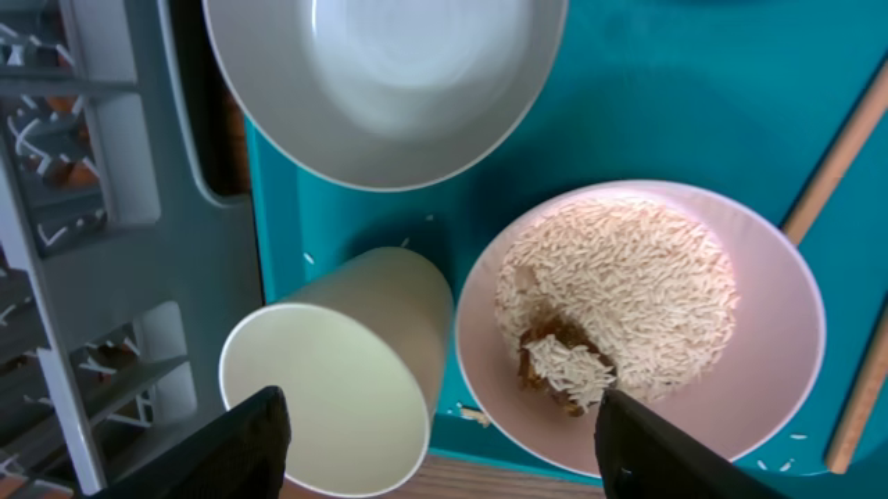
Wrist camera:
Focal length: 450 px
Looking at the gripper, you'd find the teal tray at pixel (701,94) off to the right in this shot.
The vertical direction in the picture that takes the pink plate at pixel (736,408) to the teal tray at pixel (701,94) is up.
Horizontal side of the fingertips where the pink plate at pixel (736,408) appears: right
